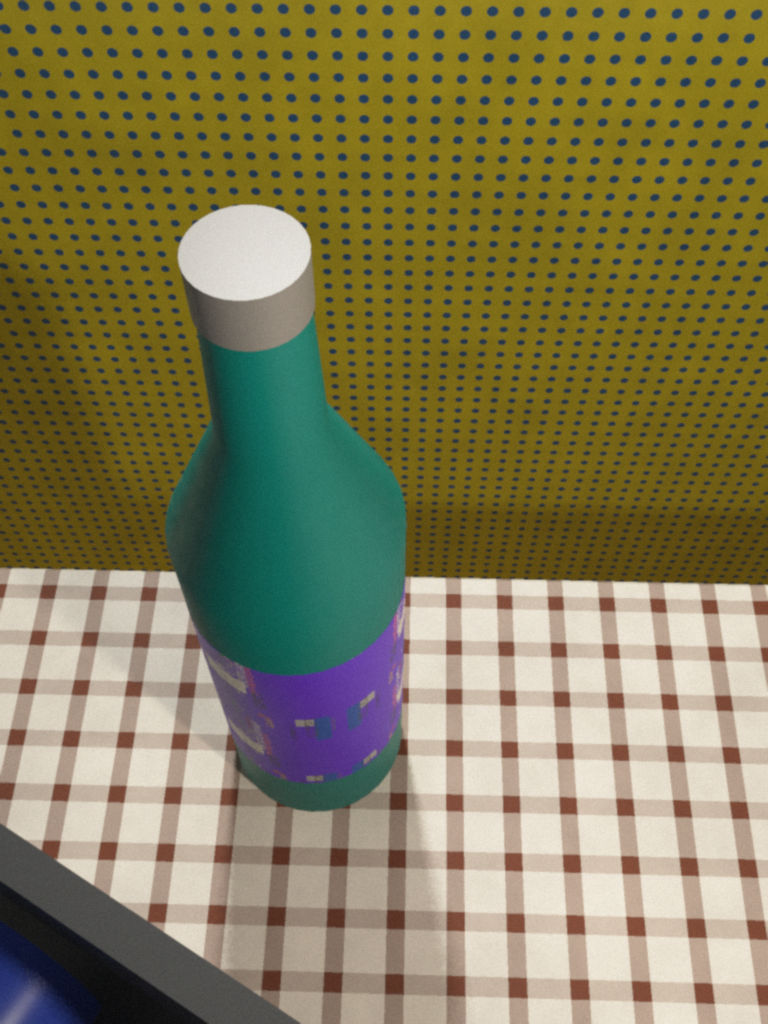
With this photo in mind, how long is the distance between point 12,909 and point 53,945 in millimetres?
24

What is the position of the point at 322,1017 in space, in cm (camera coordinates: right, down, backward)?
(-2.5, 20.3, -43.7)

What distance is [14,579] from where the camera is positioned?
1.784ft

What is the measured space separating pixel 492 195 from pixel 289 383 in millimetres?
479

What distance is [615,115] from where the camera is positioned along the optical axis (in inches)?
25.55

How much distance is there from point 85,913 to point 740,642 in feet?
1.126

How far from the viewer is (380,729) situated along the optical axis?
1.418 feet

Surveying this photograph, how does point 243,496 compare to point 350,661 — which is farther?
point 350,661

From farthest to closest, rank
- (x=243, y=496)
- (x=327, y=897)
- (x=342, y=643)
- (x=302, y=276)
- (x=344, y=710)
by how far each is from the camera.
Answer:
(x=327, y=897)
(x=344, y=710)
(x=342, y=643)
(x=243, y=496)
(x=302, y=276)

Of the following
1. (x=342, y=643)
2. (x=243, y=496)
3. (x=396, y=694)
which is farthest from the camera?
(x=396, y=694)

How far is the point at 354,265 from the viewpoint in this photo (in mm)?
760

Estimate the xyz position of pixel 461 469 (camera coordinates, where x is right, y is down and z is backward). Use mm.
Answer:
(69, -38, -971)

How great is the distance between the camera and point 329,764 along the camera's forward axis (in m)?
0.431

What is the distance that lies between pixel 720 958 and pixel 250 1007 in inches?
9.67

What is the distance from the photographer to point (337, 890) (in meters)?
0.463

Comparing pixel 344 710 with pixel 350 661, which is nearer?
pixel 350 661

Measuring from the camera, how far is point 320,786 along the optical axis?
17.78 inches

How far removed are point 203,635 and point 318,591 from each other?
0.198 feet

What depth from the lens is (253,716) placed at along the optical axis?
0.395m

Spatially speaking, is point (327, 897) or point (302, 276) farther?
point (327, 897)

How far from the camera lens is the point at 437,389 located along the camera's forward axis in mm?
875

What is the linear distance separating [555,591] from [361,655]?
20.2 cm

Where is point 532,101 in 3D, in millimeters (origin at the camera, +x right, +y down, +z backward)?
(88, -242, -642)
